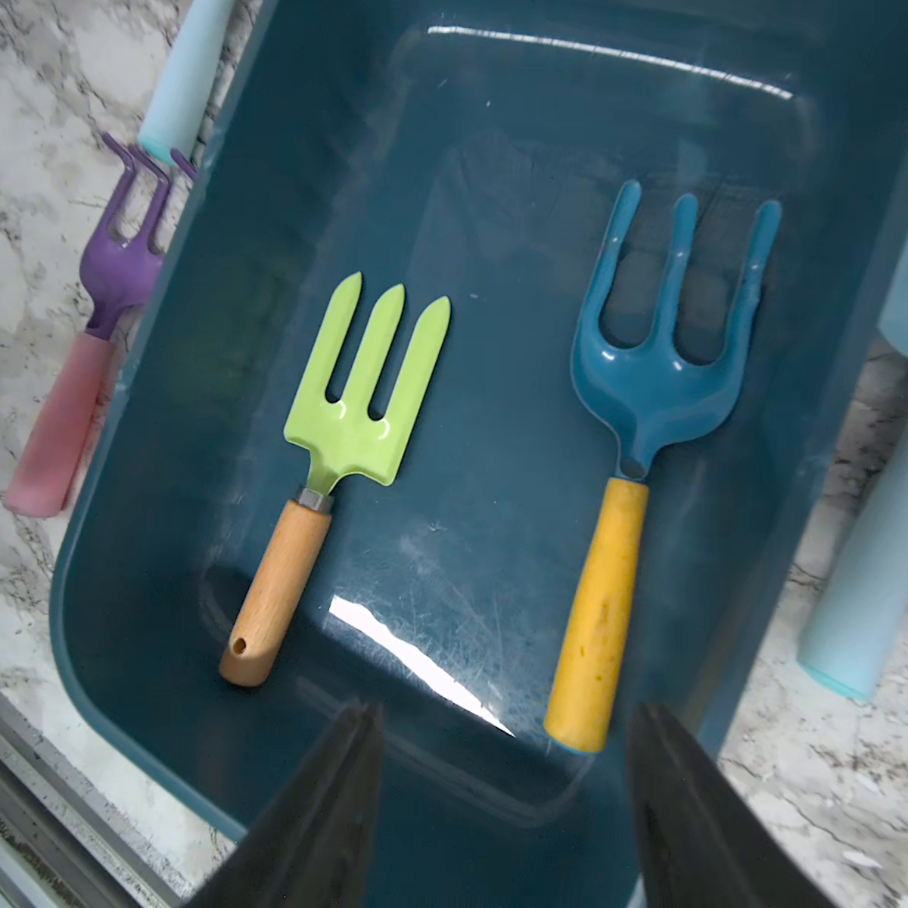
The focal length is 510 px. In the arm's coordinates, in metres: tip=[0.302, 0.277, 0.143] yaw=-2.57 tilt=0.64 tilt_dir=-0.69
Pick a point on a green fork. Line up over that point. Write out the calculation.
Green fork: at (352, 443)
Going straight down, the gripper lands at: (558, 621)
Gap right in the image: about -0.096 m
Gap up in the image: about 0.074 m
Image right, in the arm's axes = (cos(yaw), sin(yaw)) = (cos(-2.57), sin(-2.57)) = (-0.841, -0.541)
Image up, in the arm's axes = (-sin(yaw), cos(yaw)) = (0.541, -0.841)
Move = gap right * image right + gap up * image up = -0.096 * (-0.841, -0.541) + 0.074 * (0.541, -0.841) = (0.121, -0.010) m
New position = tip + move = (0.302, 0.277) + (0.121, -0.010) = (0.423, 0.267) m
Distance to move = sqrt(0.121^2 + (-0.010)^2) = 0.121 m
Lined up before moving (within 0.02 m)? 0.121 >= 0.02, so no
